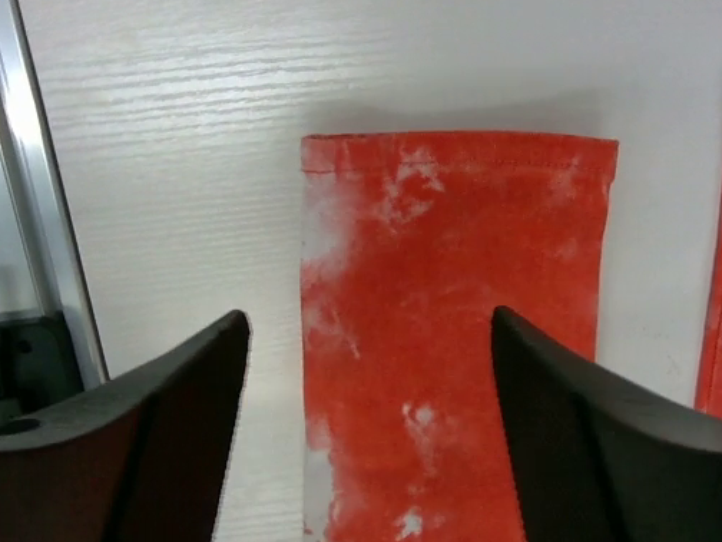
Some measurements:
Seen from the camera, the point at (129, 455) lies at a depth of 7.8 cm.
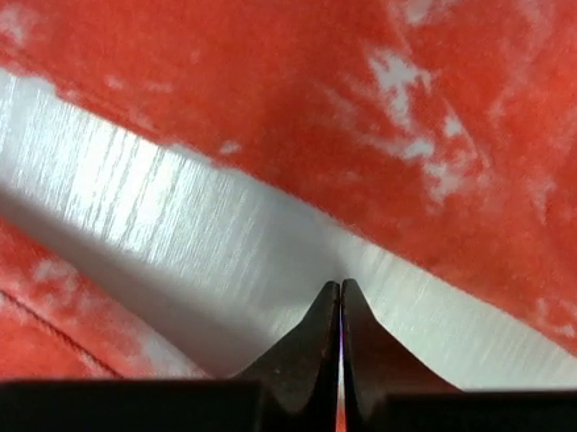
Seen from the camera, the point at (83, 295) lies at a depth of 14.6 cm.
